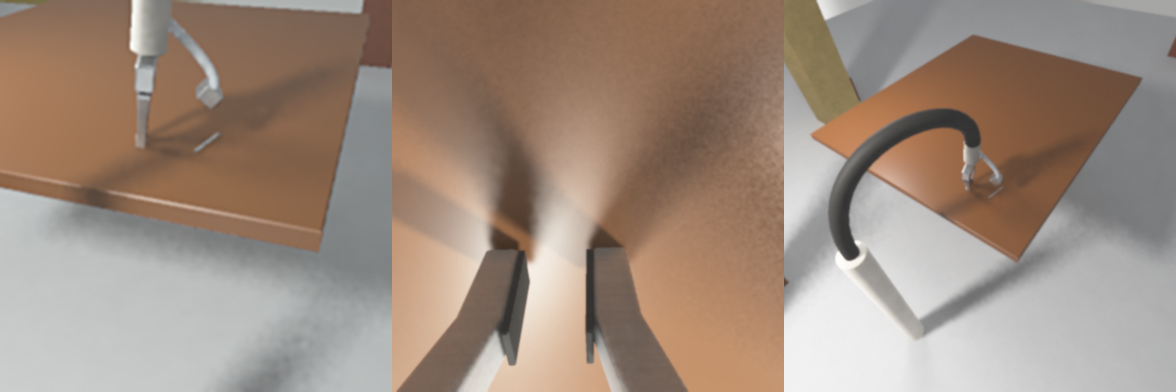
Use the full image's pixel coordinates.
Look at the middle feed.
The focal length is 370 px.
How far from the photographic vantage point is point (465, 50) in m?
0.070

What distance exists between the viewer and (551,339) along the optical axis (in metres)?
0.147

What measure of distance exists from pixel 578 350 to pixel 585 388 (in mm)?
40

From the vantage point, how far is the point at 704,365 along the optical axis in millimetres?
159

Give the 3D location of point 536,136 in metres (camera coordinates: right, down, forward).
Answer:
(-0.011, -0.013, 0.082)

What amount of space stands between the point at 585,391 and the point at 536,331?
0.063m

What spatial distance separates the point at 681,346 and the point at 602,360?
72mm

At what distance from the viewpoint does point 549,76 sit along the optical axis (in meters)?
0.073

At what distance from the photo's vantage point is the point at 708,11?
0.208ft

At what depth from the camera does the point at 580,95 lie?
75mm

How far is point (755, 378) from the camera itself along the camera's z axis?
0.166m

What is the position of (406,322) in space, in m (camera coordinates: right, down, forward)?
(-0.069, 0.048, 0.141)

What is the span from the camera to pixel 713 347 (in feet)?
0.483

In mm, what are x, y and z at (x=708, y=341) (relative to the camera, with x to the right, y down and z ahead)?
(48, 57, 144)

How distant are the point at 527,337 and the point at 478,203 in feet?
0.242

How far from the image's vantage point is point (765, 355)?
0.151 meters
